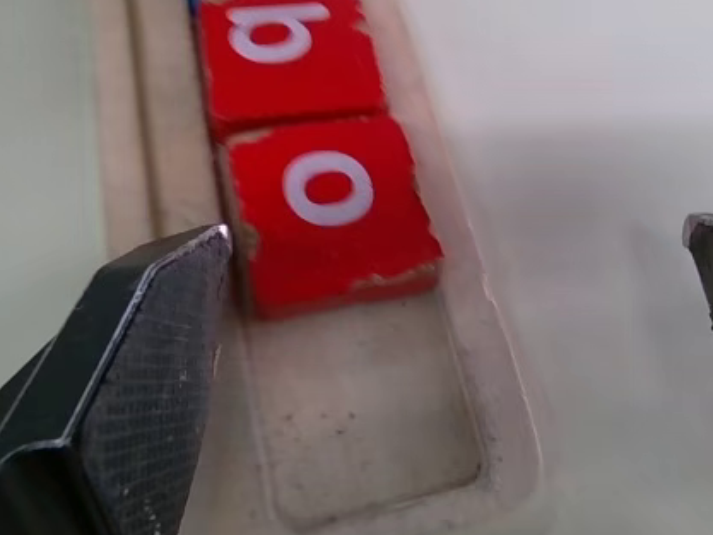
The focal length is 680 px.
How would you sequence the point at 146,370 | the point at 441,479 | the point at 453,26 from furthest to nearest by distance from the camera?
the point at 453,26 > the point at 441,479 > the point at 146,370

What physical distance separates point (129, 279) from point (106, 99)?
6.0 cm

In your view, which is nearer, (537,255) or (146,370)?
(146,370)

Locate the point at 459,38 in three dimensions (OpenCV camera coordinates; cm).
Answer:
(2.2, -4.9, 14.2)

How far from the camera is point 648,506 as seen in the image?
10.4cm

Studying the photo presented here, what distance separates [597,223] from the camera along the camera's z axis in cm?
12.8

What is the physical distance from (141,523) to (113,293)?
23mm

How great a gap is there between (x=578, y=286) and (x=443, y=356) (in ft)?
0.10

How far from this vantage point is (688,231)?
106 millimetres

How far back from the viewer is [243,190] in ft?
0.35

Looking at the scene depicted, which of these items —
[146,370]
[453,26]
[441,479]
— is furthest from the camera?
[453,26]

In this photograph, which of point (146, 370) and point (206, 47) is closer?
point (146, 370)

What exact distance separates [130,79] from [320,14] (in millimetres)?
37

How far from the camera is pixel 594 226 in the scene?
0.13 m

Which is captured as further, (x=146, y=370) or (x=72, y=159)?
(x=72, y=159)

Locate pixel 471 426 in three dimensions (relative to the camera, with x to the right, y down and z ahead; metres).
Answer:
(0.018, 0.025, 0.106)

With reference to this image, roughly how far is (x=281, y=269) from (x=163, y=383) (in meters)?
0.03

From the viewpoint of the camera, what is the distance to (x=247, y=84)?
0.12 meters

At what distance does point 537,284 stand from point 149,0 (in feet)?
0.30

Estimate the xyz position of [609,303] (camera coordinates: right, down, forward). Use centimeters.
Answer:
(4.6, 0.6, 12.1)

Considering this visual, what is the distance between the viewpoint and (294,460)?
10.1 centimetres

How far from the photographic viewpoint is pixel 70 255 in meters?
0.11

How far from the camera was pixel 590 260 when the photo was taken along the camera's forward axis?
0.12 meters
